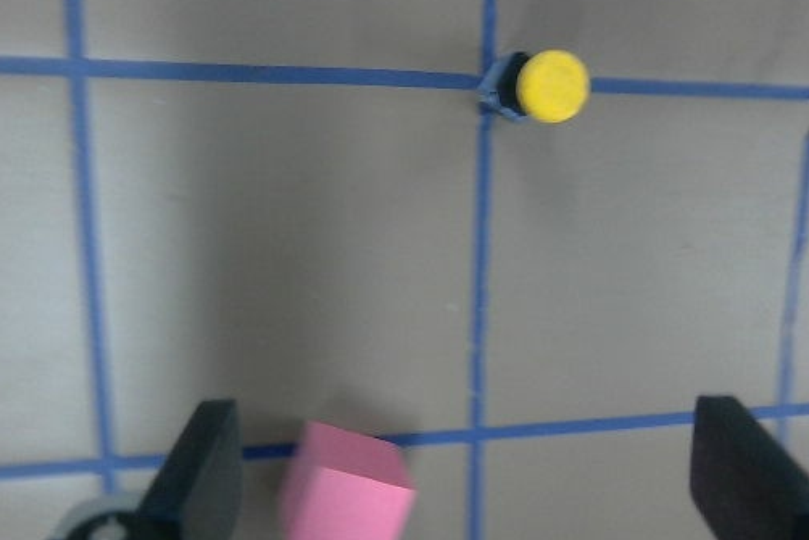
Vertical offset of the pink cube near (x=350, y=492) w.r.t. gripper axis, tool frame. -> Down by 16.6 centimeters
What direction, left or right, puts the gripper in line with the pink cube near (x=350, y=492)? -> Left
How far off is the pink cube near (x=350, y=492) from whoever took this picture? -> 43.5 centimeters
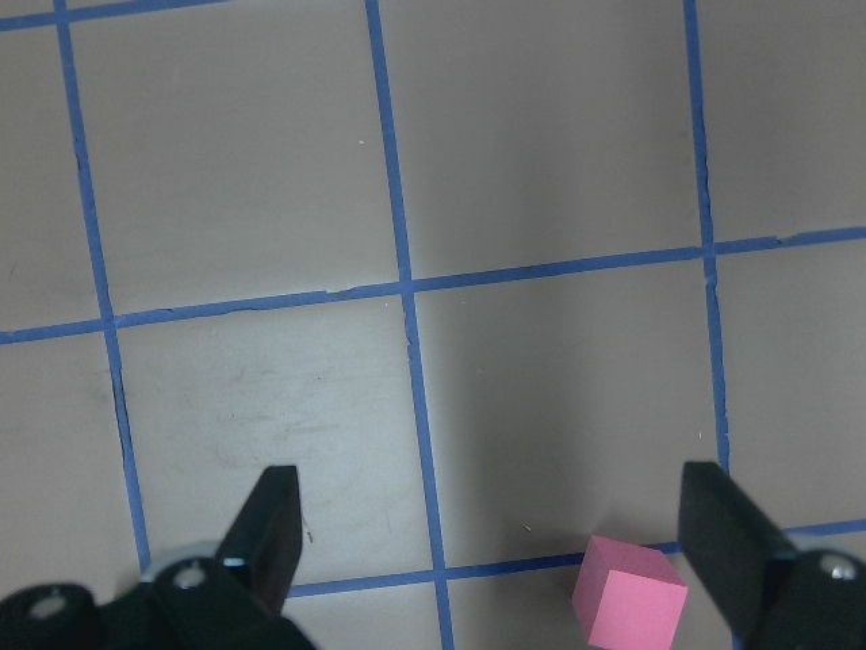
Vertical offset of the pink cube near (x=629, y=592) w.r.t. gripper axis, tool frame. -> Down by 21.1 centimeters
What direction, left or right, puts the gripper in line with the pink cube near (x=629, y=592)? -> Right
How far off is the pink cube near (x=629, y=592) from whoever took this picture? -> 45.3 centimeters
